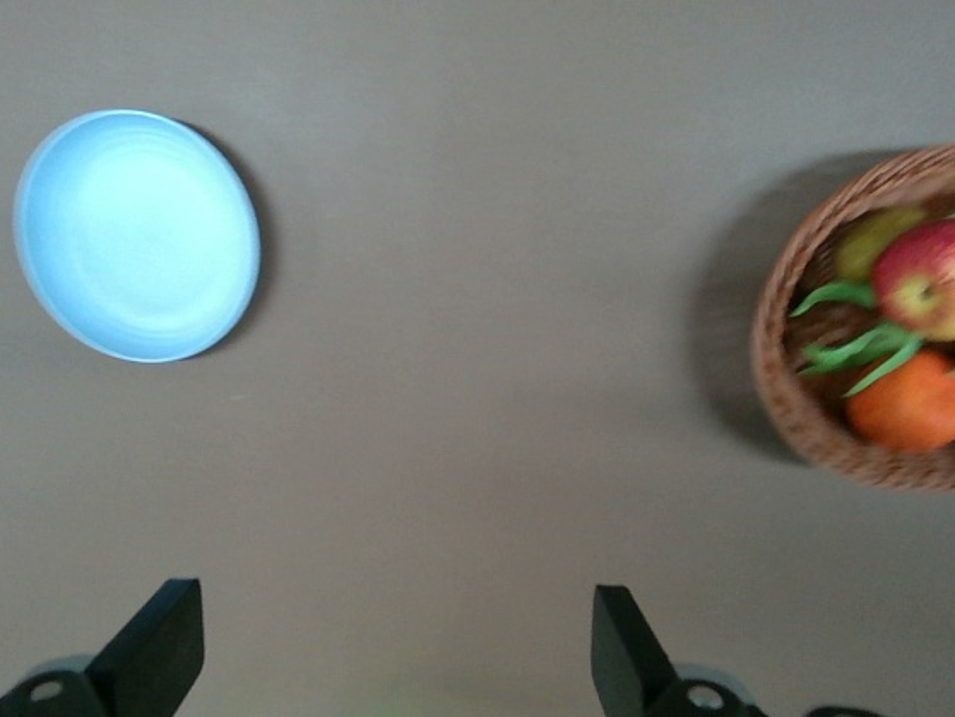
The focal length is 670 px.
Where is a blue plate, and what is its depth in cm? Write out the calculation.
Pixel: (136, 218)
Edge pixels: (137, 112), (137, 360)
Size in the image = 360 − 112 = 248 px
Actual size ≈ 19.8 cm
Depth = focal length × actual size ÷ size in the image = 670 × 19.8 ÷ 248 = 53.5 cm
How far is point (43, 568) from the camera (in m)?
0.648
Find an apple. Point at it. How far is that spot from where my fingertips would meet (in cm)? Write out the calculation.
Where the fingertips would meet: at (398, 622), depth ≈ 16.4 cm
Apple: at (926, 274), depth ≈ 38.7 cm
Forward = object depth − fingertip depth = 38.7 − 16.4 = 22.3 cm
Right of the fingertips ≈ 29.7 cm
Down from the fingertips ≈ -11.9 cm
Straight-line distance = √(forward² + right² + down²) = √(22.3² + 29.7² + (-11.9)²) = 39.0 cm
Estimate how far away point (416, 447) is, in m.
0.576
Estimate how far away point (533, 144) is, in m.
0.503
